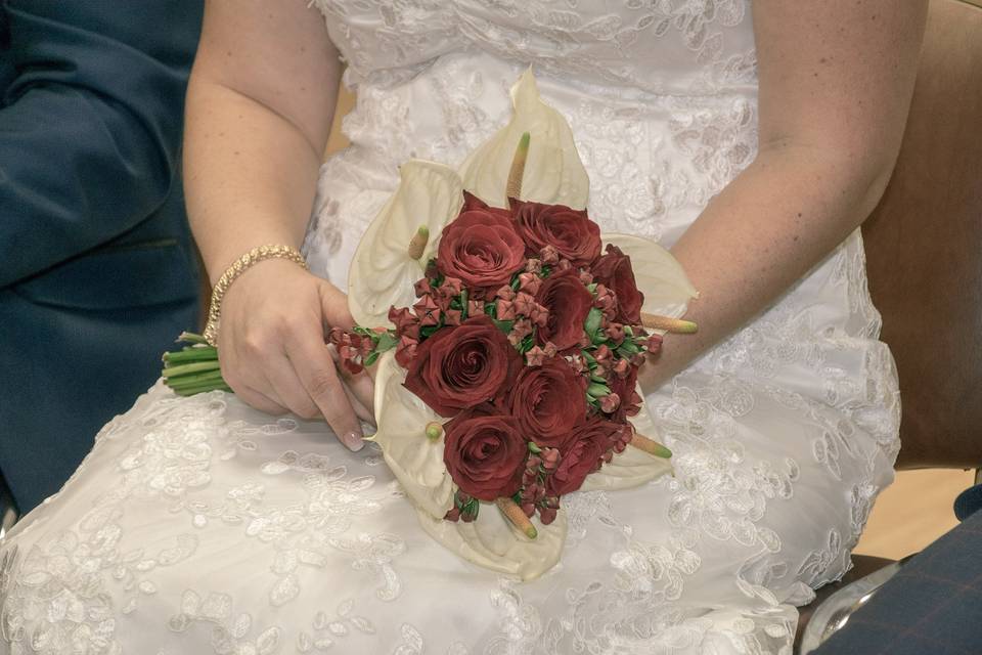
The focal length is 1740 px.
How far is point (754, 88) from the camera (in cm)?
105.3
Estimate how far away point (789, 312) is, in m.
1.075
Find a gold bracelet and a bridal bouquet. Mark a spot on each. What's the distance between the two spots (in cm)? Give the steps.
Gold bracelet: at (238, 271), depth ≈ 104.3 cm
Bridal bouquet: at (504, 342), depth ≈ 82.0 cm
Offset in the image plane ≈ 16.3 cm
Depth offset = 104.3 - 82.0 = 22.3 cm
Distance = √(offset in the image plane² + depth offset²) = √(16.3² + 22.3²) = 27.6 cm
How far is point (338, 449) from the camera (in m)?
0.982
